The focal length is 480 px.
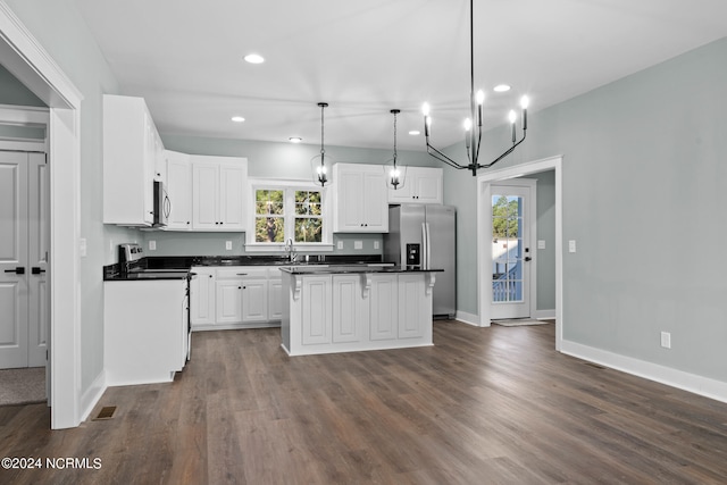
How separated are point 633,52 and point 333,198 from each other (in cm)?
446

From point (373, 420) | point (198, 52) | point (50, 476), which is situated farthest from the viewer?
point (198, 52)

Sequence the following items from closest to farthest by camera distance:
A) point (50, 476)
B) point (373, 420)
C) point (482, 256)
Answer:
point (50, 476)
point (373, 420)
point (482, 256)

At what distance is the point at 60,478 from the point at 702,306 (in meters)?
4.39

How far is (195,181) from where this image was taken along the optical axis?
6.60m

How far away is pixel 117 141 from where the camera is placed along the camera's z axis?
12.8 ft

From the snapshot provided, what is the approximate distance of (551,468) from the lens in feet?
8.06

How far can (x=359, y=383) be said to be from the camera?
3980mm

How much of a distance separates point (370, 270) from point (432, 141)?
2896mm

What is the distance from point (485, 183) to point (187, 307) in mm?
4135

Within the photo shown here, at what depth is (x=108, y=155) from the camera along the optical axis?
386 cm

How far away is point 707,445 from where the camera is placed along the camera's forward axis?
2.74 metres

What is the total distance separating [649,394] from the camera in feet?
12.1

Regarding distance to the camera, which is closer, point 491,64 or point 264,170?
point 491,64

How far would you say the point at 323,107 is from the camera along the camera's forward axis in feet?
17.6

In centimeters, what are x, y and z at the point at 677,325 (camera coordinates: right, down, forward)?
(255, 67, 392)

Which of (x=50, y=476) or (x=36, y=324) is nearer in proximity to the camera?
(x=50, y=476)

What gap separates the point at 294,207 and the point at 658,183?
4.87 m

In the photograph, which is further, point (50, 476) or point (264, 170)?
point (264, 170)

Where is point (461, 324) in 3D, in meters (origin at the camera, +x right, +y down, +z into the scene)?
(1.39, 1.16, 6.83)

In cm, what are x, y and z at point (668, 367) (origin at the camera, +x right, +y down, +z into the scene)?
(253, 103, 399)

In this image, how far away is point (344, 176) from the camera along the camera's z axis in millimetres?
7199

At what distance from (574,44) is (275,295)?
4712 mm
